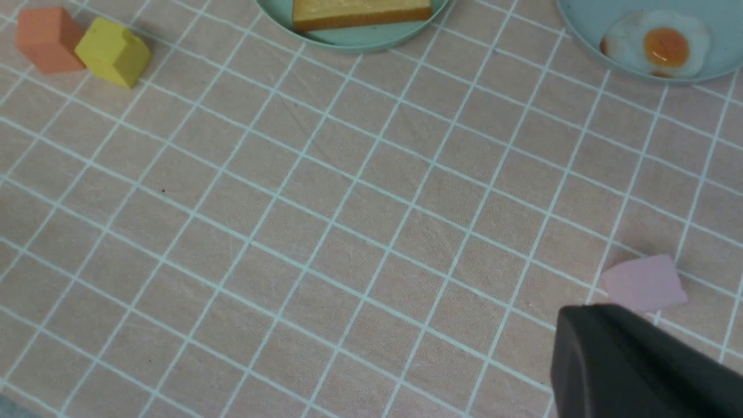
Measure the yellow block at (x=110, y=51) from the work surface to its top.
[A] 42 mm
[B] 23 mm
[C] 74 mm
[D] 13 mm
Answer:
A
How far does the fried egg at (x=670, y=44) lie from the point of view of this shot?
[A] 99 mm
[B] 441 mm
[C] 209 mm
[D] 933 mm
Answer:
B
